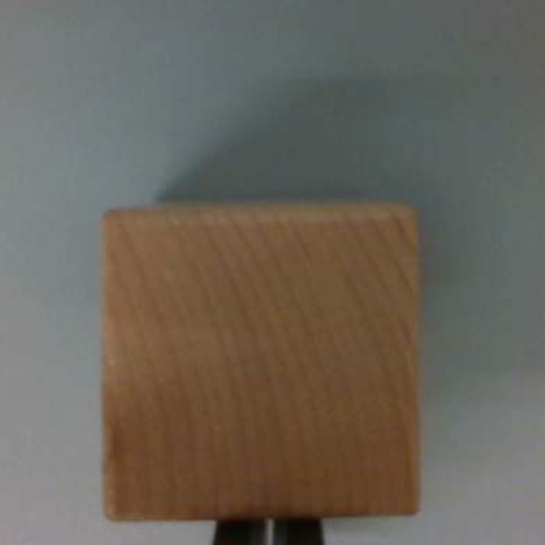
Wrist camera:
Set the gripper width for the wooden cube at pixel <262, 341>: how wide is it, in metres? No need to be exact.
0.04 m
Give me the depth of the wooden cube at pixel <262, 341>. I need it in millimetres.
117 mm
